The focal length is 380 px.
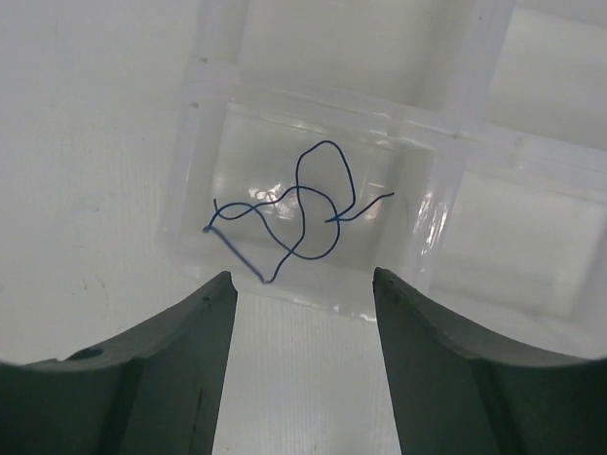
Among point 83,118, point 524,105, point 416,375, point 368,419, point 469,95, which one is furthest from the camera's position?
point 368,419

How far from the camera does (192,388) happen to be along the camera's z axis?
93 mm

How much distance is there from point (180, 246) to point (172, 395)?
0.251 metres

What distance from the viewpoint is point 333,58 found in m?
0.287

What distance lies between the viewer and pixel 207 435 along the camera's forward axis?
106 millimetres

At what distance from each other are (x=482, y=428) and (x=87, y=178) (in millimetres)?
337

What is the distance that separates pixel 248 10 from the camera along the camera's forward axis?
0.285m

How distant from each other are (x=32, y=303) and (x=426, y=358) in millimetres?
370

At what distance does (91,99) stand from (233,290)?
251 mm

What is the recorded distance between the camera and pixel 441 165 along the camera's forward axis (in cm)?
22.1

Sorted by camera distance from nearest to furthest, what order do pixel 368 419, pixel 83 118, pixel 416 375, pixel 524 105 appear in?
1. pixel 416 375
2. pixel 524 105
3. pixel 83 118
4. pixel 368 419

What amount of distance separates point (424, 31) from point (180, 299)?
0.944ft

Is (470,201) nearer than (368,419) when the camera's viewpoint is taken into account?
Yes

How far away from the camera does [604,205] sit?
28.7cm

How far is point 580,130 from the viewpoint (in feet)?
0.931

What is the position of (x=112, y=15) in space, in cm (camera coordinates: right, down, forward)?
(-14.8, -16.4, 29.4)

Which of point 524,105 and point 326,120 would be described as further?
point 524,105

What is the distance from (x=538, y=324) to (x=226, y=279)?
28.8 cm

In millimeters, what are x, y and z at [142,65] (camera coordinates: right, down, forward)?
(-126, -127, 298)

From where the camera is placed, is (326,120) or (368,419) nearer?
(326,120)

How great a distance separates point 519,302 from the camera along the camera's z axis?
1.005 ft

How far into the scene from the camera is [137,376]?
0.211 ft

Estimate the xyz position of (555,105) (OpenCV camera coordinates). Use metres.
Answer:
(0.191, -0.092, 0.283)
